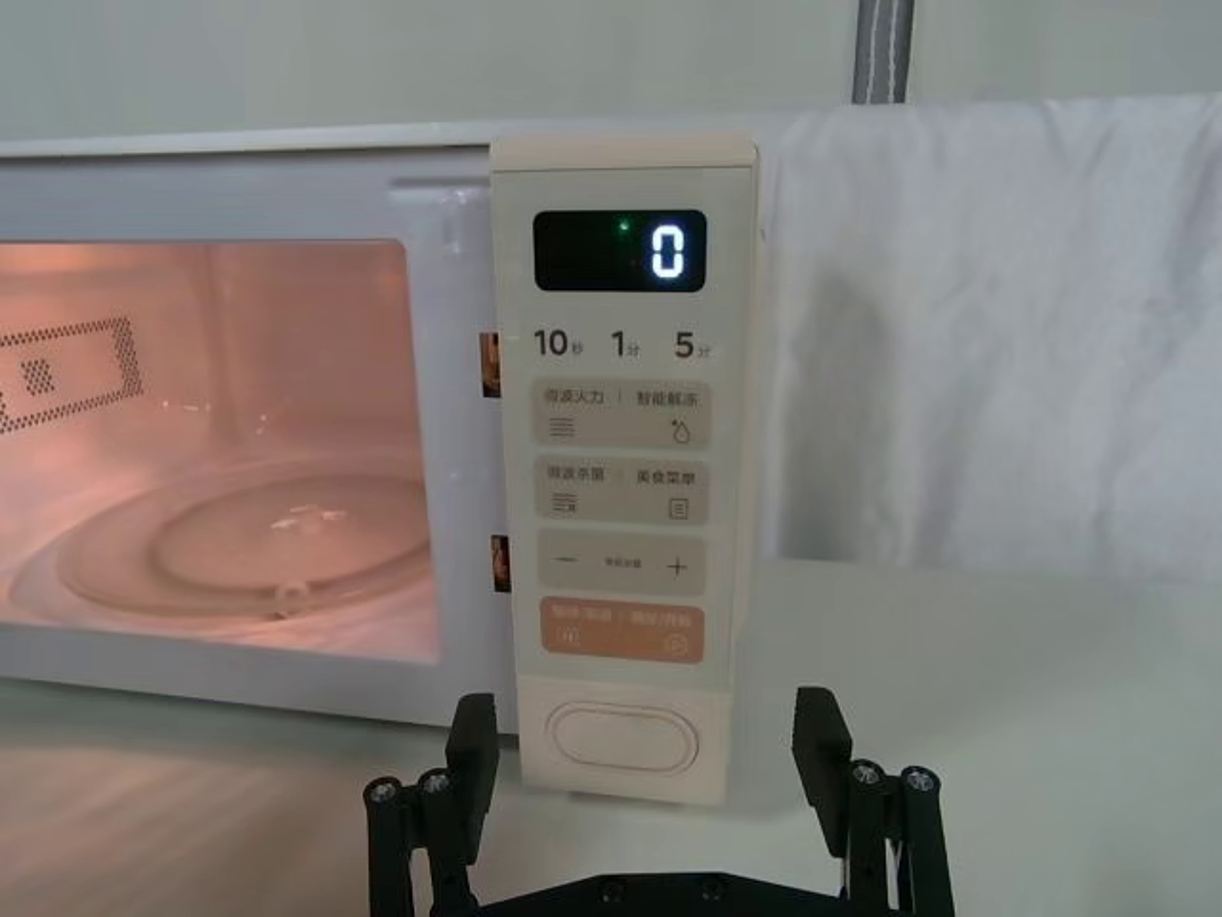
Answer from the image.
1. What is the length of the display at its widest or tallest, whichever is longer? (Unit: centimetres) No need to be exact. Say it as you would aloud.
Five centimetres.
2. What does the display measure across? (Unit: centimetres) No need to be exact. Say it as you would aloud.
Two centimetres.
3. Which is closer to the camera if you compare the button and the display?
The display.
